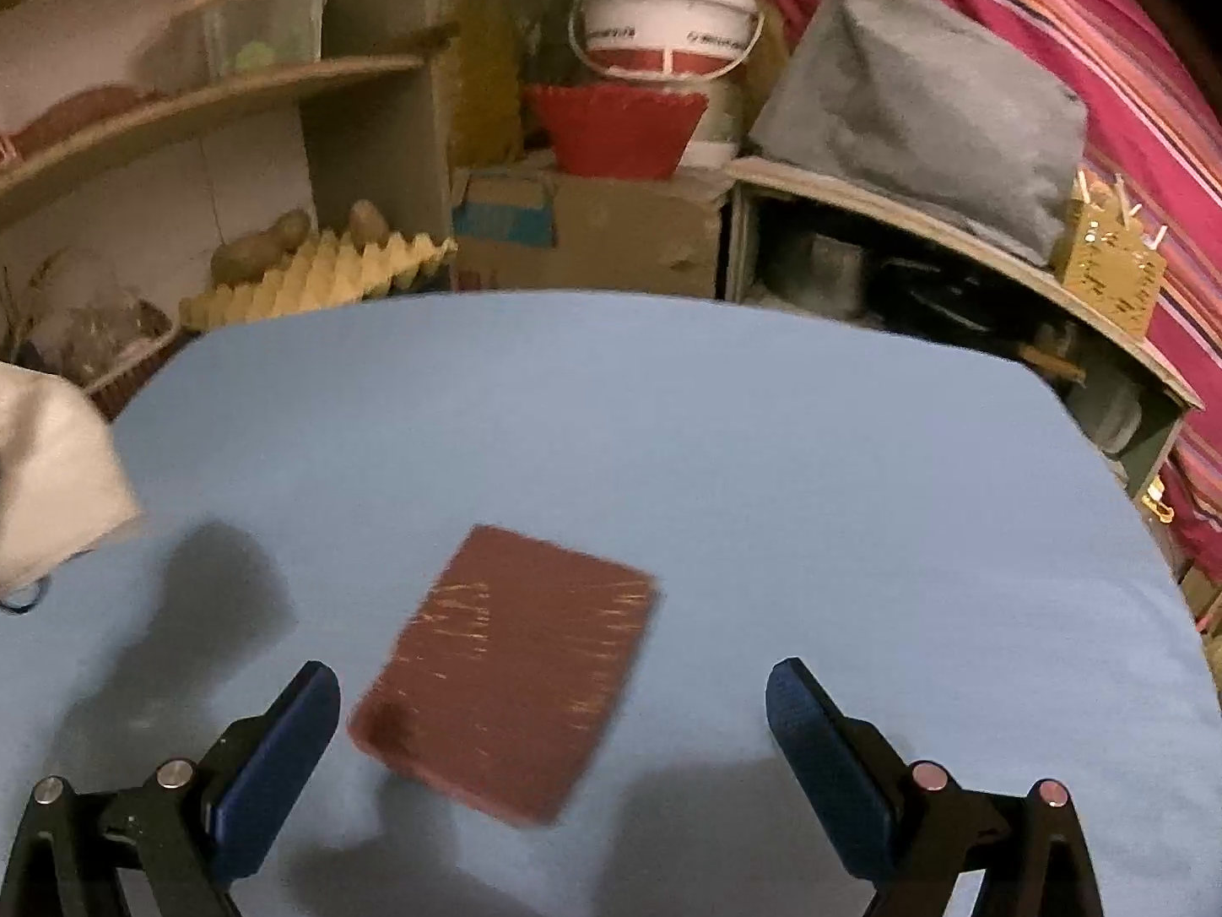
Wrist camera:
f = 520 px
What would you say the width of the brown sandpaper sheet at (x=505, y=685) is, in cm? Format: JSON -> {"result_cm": 5.9}
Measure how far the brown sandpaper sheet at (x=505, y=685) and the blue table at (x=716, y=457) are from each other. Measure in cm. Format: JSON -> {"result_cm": 13.4}
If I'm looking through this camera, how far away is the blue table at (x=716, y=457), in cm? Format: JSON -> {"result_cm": 21.0}
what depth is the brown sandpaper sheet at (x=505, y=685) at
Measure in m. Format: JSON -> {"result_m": 0.127}
